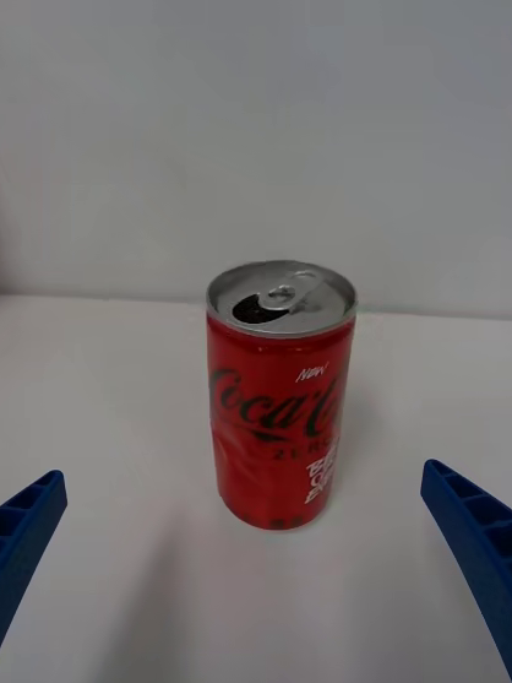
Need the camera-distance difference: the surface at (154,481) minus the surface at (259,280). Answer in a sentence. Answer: Behind the surface at (259,280), at a greater camera distance, sits the surface at (154,481), by 4.5 cm.
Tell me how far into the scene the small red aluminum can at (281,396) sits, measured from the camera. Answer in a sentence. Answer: The camera sees the small red aluminum can at (281,396) at a depth of 16.0 cm.
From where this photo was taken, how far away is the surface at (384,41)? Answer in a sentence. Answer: The range from the camera to the surface at (384,41) is 26.5 cm.
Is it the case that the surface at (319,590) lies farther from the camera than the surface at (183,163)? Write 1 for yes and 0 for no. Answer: 0
